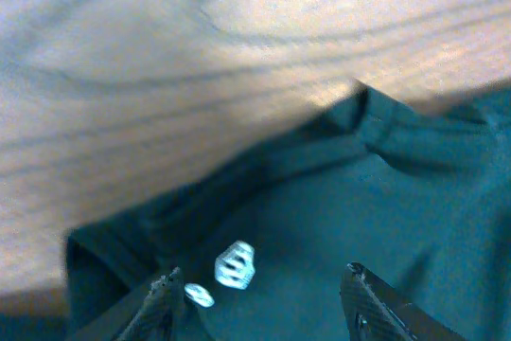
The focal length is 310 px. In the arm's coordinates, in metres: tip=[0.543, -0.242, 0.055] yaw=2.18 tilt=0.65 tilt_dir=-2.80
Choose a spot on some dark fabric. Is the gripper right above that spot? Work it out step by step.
Dark fabric: pixel (417, 195)
Where the gripper would land: (246, 266)
Gap right in the picture ≈ 0.084 m
Gap up in the picture ≈ 0.031 m
Picture right, in the arm's axes = (cos(yaw), sin(yaw)) = (cos(2.18), sin(2.18)) = (-0.572, 0.820)
Picture up, in the arm's axes = (-sin(yaw), cos(yaw)) = (-0.820, -0.572)
Move = gap right * picture right + gap up * picture up = 0.084 * (-0.572, 0.820) + 0.031 * (-0.820, -0.572) = (-0.073, 0.051) m
New position = tip + move = (0.543, -0.242) + (-0.073, 0.051) = (0.470, -0.191) m
Length of the move = sqrt((-0.073)^2 + 0.051^2) = 0.089 m
Lined up (within 0.02 m)? 0.089 >= 0.02, so no
